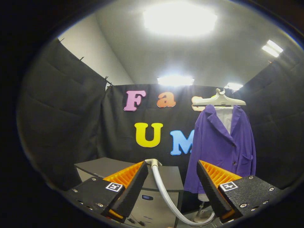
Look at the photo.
How far off is the purple jacket at pixel <222, 145> from the grey cabinet at pixel <171, 181>? Roughly is fine. -> ~34 cm
How far is the grey cabinet at pixel <171, 181> from where the picture was taken? Roughly is fine. -> ~35 cm
I want to know how far the point at <182, 171> is from the point at <136, 99>. Roughly is fine. -> ~109 cm
